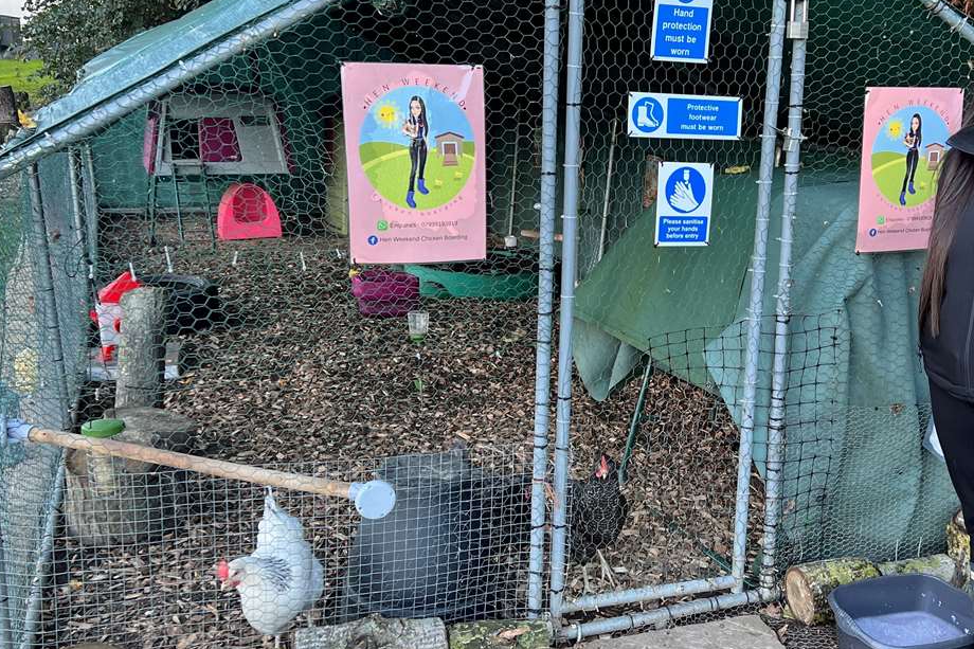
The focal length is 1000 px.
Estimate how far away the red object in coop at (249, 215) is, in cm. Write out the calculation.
Edge pixels: (216, 219), (280, 219)
Real span ≈ 26.7 cm
Span in the image = 280 - 216 = 64 px
Depth = focal length * real span / span in the image = 1000 * 26.7 / 64 = 417.2 cm
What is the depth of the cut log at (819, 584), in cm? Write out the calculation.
Edge pixels: (790, 616), (866, 559)
Real span ≈ 34.6 cm
Span in the image = sqrt((866 - 790)^2 + (616 - 559)^2) = 95 px
Depth = focal length * real span / span in the image = 1000 * 34.6 / 95 = 364.2 cm
